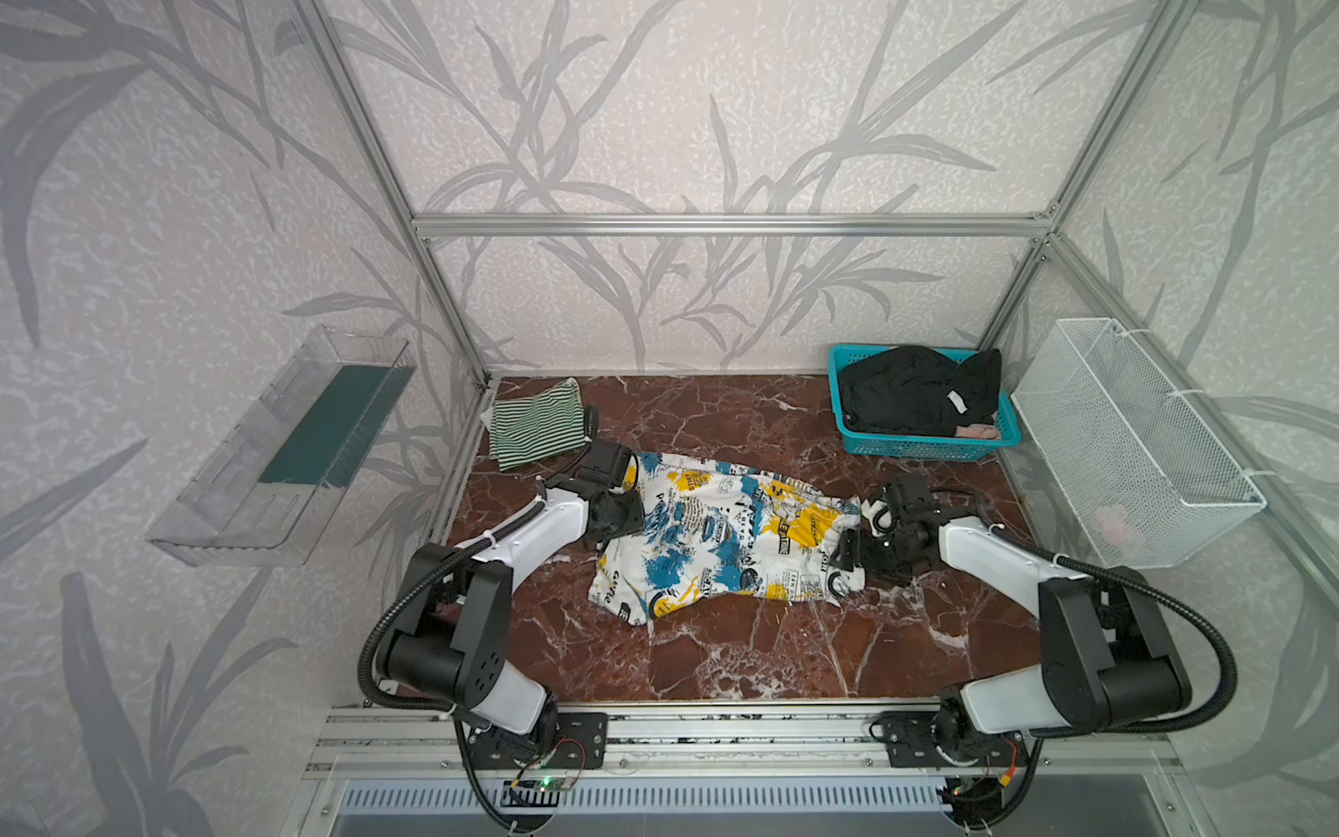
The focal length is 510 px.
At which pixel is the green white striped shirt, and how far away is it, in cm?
(525, 429), 110.3 cm
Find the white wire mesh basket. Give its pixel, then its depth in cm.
(1151, 483), 63.5 cm
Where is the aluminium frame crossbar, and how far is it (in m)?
(425, 224), 0.957 m
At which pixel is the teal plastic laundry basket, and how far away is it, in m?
(976, 442), 1.030 m
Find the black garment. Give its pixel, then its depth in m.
(916, 391), 1.066 m
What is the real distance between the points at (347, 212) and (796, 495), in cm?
90.2
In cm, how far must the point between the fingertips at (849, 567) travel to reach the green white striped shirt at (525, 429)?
71.2
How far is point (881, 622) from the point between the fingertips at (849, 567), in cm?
10.1
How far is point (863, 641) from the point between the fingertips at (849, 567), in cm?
12.1
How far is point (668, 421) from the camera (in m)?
1.154
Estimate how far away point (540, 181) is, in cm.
92.5
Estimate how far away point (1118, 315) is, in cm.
81.2
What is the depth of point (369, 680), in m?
0.423
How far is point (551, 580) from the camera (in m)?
0.914
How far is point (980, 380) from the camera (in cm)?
110.1
